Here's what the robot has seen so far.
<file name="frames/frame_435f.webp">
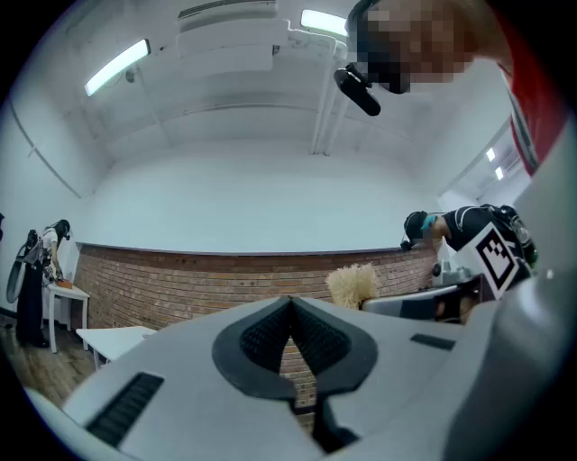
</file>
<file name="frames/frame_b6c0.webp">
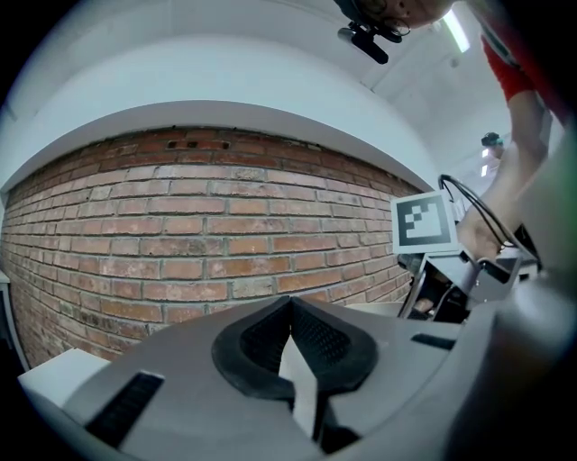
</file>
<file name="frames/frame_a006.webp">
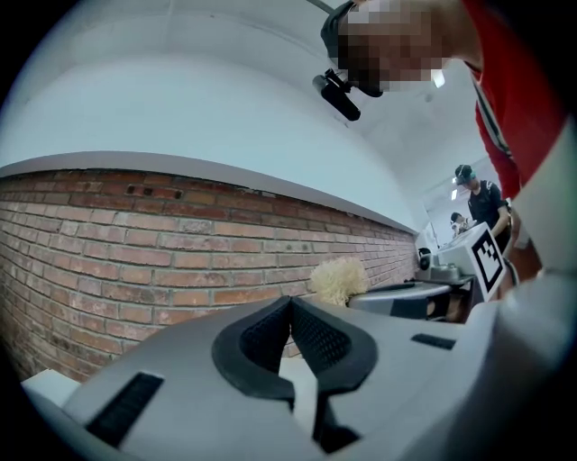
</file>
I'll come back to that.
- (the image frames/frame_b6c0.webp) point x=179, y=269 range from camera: 29.1 cm
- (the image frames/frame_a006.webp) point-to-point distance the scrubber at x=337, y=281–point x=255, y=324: 8.4 cm
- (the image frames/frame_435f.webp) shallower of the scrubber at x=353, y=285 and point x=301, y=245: the scrubber at x=353, y=285
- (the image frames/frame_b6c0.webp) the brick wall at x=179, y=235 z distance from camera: 31.0 cm
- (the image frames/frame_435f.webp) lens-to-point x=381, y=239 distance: 126.5 cm
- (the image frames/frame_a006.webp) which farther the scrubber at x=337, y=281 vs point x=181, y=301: point x=181, y=301
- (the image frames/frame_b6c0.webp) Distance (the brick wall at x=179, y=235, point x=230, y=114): 40.8 cm
